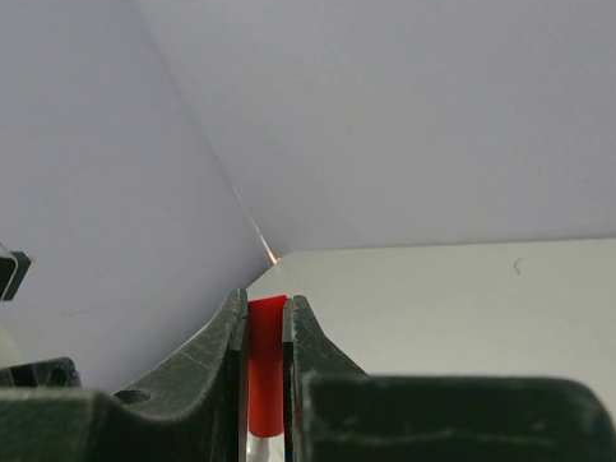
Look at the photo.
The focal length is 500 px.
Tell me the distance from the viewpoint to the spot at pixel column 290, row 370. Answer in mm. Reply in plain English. In camera coordinates, the spot at pixel column 290, row 370 has a depth of 100 millimeters.
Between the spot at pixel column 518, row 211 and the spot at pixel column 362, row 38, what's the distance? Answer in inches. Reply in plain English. From the spot at pixel column 518, row 211 to the spot at pixel column 362, row 38 it is 12 inches.
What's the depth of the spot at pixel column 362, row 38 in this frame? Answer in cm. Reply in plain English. The depth of the spot at pixel column 362, row 38 is 65 centimeters.
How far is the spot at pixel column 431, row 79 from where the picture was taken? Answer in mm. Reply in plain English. From the viewpoint of this photo, the spot at pixel column 431, row 79 is 628 millimeters away.
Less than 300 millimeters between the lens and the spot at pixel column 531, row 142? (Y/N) N.
